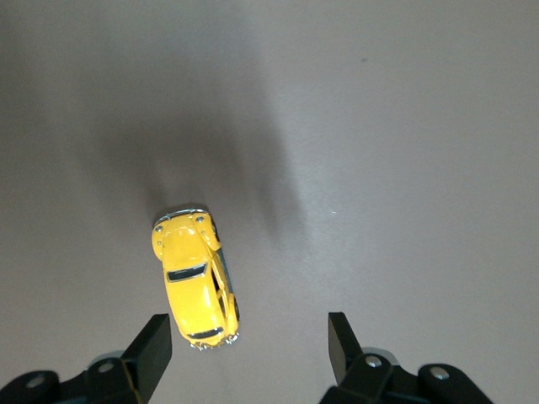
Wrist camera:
Can I get the width of the yellow beetle car (cm)? Return JSON. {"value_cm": 4.9}
Report the longest visible dimension of the yellow beetle car. Use cm. Return JSON. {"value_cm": 10.6}
From this vantage point, how far off is the yellow beetle car (cm)? Return JSON. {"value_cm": 23.1}
